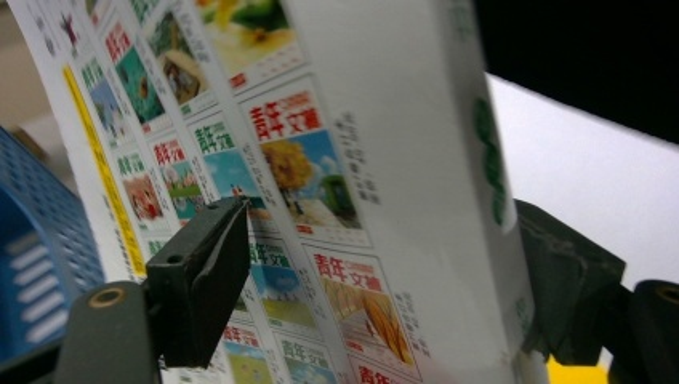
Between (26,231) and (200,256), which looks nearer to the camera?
(200,256)

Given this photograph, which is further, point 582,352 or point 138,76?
point 138,76

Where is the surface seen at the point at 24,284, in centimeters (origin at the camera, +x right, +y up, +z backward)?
(-28.3, -8.2, -31.0)

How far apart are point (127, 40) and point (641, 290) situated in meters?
0.15

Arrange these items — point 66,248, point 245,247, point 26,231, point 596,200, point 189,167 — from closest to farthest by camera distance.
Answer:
point 245,247 < point 189,167 < point 66,248 < point 596,200 < point 26,231

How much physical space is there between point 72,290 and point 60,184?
0.669 ft

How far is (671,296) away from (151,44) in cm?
14.0

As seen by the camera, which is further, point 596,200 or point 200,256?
point 596,200

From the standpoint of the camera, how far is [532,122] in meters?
0.36

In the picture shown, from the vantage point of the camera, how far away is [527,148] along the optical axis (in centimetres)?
34.0

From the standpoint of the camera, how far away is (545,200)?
11.71 inches

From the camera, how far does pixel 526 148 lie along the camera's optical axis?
0.34 metres

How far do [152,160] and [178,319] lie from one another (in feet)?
0.30

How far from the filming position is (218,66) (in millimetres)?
87

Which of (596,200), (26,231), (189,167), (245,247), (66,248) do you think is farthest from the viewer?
(26,231)

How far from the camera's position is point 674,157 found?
305 mm

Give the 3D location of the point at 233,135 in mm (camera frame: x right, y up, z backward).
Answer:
(-28, 15, -92)

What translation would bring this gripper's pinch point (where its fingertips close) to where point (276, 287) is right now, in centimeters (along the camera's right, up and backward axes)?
(-3.2, -2.7, -1.1)

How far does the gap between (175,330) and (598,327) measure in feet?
0.27

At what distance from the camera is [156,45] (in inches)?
4.00

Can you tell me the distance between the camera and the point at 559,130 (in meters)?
0.35

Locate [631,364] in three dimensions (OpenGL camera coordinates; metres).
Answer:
(0.053, -0.031, -0.063)

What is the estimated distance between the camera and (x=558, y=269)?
69mm

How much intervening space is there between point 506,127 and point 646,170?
12.2 centimetres

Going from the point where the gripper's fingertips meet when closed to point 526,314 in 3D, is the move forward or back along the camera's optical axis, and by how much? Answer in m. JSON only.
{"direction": "back", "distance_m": 0.042}

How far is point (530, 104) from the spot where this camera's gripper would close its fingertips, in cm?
35.3

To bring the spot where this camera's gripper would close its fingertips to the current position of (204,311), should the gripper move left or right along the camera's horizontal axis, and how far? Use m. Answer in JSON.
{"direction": "left", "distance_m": 0.036}
